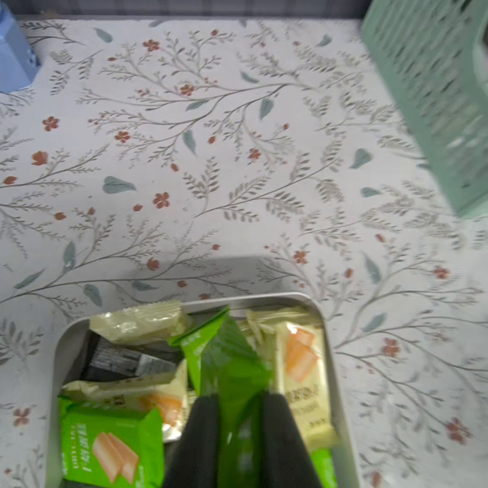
max dimension of the green packet located at (112,448):
6.5 centimeters
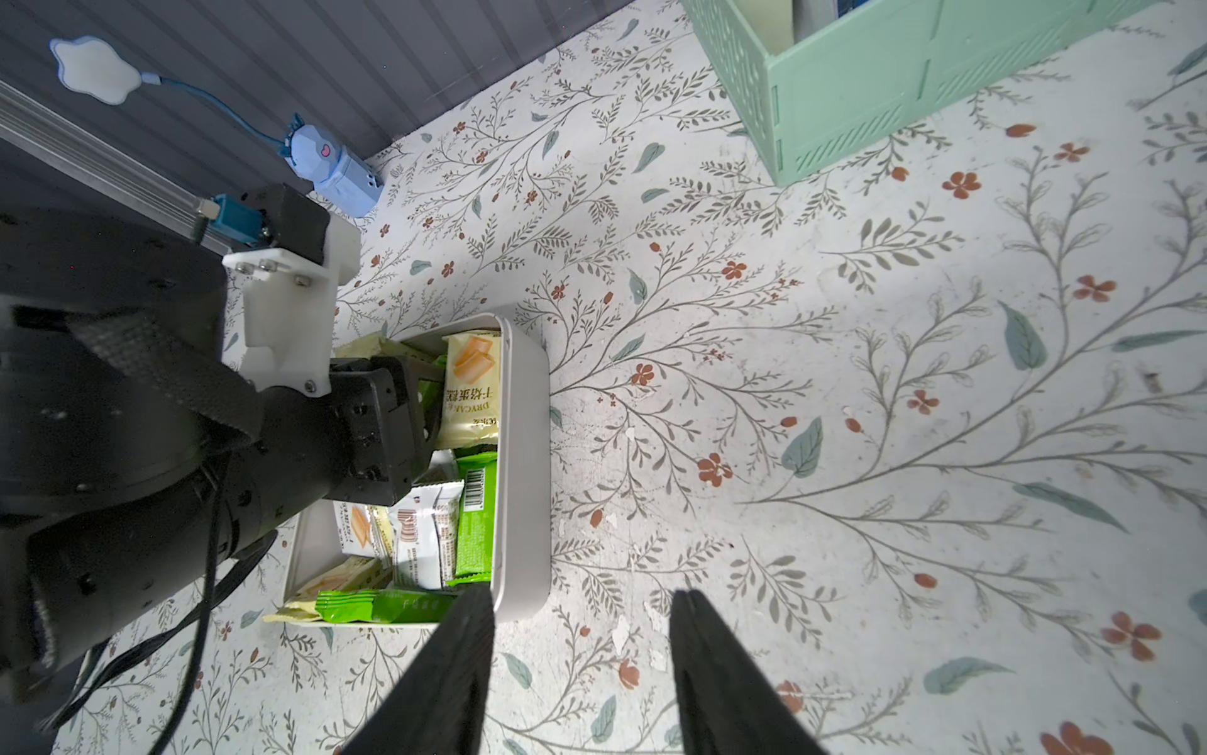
max dimension of the pale yellow packet located at (475,350):
7.5 centimeters
